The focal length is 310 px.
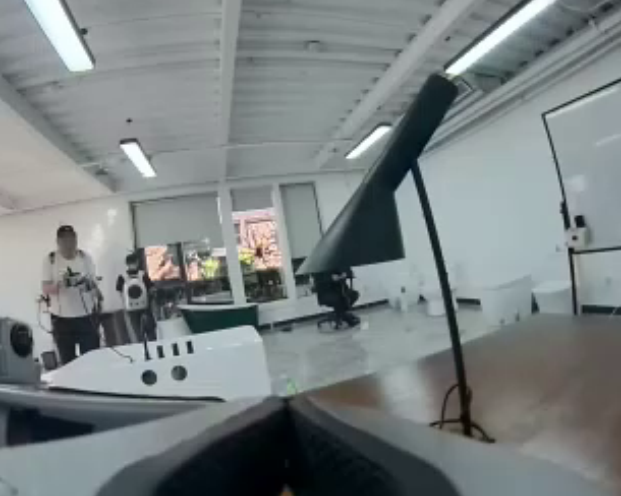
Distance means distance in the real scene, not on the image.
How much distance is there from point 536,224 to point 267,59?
3.47 meters

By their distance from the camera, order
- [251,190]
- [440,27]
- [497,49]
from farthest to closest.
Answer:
[251,190]
[497,49]
[440,27]

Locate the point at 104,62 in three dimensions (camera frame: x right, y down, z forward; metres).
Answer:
(-1.708, -1.581, 2.034)

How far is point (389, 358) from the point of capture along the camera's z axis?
2.94 m

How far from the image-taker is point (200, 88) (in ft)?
9.22

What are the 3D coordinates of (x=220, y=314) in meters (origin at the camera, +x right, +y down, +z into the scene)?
(-1.393, 1.039, 4.607)

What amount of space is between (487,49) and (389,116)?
2.14 meters

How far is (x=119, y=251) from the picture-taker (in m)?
4.37

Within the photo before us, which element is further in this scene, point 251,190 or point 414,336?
point 251,190

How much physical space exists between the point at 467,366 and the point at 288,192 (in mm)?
4450

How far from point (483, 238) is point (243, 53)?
12.243 ft

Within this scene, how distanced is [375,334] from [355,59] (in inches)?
127.39

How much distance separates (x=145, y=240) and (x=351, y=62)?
3871 millimetres

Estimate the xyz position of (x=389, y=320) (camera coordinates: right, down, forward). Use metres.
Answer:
(1.208, 1.093, 4.537)

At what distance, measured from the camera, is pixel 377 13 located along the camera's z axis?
7.136 ft

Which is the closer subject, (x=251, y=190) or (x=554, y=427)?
(x=554, y=427)

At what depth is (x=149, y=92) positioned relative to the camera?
2.63 metres

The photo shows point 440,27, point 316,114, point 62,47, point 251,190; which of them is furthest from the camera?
point 251,190

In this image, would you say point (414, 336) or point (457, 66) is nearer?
point (457, 66)

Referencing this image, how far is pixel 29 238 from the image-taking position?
3.93 meters

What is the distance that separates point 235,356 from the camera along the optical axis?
201.6cm

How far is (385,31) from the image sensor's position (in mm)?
2422

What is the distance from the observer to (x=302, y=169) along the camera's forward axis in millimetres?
5011
